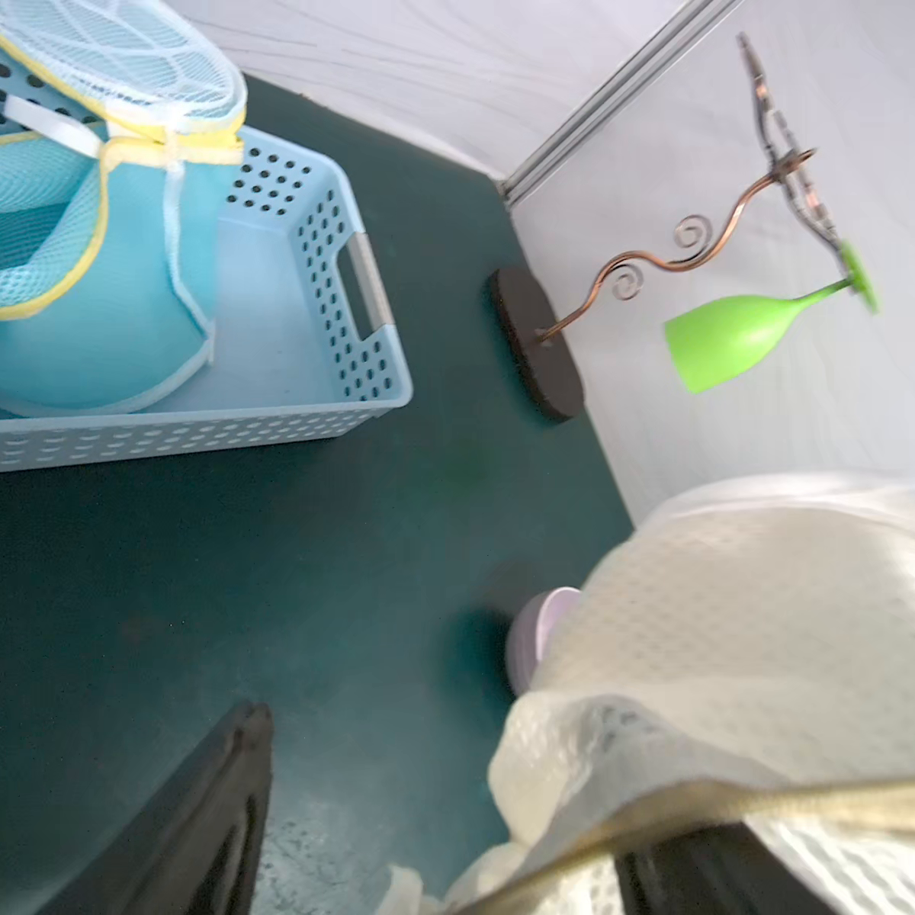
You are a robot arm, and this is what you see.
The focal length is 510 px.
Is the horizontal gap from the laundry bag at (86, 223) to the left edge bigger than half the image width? No
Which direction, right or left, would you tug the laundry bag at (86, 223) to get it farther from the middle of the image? Left
